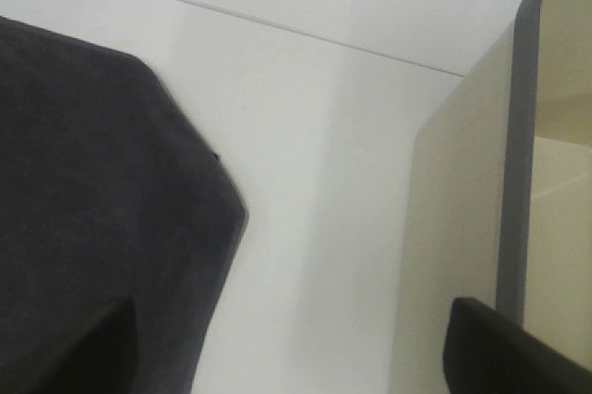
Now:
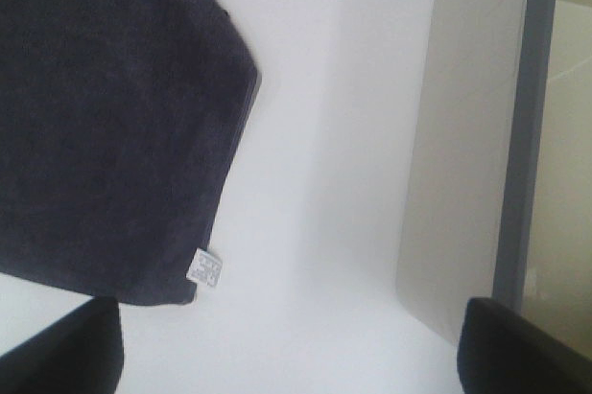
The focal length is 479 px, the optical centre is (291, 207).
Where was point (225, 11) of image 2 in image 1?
[215, 155]
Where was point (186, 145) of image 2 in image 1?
[171, 288]
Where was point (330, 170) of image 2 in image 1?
[318, 312]
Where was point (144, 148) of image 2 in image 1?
[128, 292]
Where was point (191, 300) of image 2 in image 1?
out of view
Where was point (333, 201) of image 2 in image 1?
[321, 346]
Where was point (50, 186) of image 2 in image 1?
[29, 335]
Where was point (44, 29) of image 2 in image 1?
[36, 175]
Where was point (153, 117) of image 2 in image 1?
[139, 260]
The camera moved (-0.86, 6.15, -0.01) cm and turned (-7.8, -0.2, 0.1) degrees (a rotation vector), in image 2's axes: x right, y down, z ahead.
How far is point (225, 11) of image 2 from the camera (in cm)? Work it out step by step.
Same point in image 1: (215, 155)
Lens distortion: small
With the camera's turn undone = (215, 155) rotated by (7.8, 0.2, -0.1) degrees = (215, 88)
Parallax in y = 88 - 11 = 77 px
Pixels from centre = 88 - 207 = -119 px
Depth = (focal length × move down - pixels from centre × move ahead) / parallax = (479 × 6.15 - (-119) × (-0.01)) / 77 = (2945.85 - 1.19) / 77 = 2944.66 / 77 = 38.2 cm
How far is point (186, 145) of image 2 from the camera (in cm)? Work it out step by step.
Same point in image 1: (171, 288)
Lens distortion: small
With the camera's turn undone = (171, 288) rotated by (7.8, 0.2, -0.1) degrees = (174, 222)
Parallax in y = 222 - 145 = 77 px
Pixels from centre = 222 - 207 = 15 px
Depth = (focal length × move down - pixels from centre × move ahead) / parallax = (479 × 6.15 - 15 × (-0.01)) / 77 = (2945.85 - (-0.15)) / 77 = 2946 / 77 = 38.3 cm
